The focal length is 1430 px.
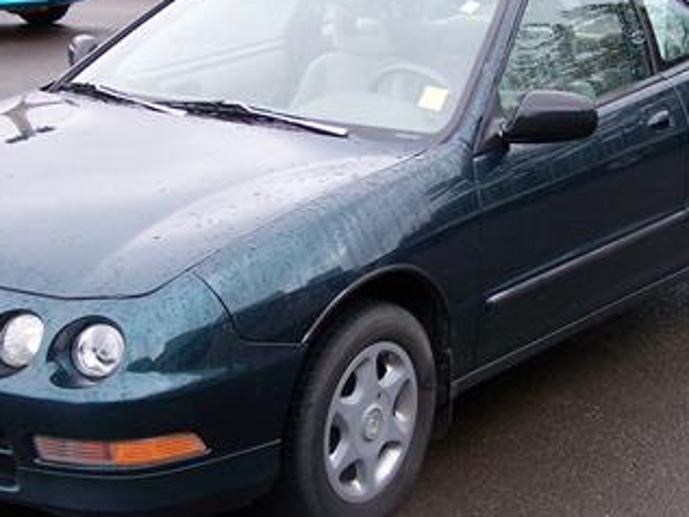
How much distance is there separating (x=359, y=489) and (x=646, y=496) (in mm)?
921

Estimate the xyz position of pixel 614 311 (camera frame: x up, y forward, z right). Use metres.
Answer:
(-0.18, 4.97, 0.92)

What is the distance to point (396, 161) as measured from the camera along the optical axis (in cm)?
402

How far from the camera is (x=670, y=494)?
4.20m

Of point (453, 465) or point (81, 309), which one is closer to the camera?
point (81, 309)

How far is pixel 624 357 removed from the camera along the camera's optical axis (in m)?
5.38

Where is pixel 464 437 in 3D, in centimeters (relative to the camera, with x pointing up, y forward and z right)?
(-57, 456, 38)

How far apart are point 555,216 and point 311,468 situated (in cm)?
134

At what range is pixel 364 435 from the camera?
377cm

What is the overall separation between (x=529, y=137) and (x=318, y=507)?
1296 millimetres

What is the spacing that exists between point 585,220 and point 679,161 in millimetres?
696

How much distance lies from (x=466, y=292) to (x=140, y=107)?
1226mm

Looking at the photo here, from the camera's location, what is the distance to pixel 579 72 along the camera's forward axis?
4.80 meters

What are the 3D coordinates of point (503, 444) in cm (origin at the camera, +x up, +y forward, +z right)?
(-58, 451, 49)

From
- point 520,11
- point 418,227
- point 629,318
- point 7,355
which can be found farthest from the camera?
point 629,318

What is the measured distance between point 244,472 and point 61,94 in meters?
1.90

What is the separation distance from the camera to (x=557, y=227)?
14.7 ft

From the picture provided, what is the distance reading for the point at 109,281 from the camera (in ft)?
10.8

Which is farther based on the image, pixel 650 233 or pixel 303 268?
pixel 650 233

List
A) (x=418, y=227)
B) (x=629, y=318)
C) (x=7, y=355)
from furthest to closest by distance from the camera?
(x=629, y=318) → (x=418, y=227) → (x=7, y=355)

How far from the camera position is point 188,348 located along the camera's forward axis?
3257 mm

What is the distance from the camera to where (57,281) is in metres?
3.30
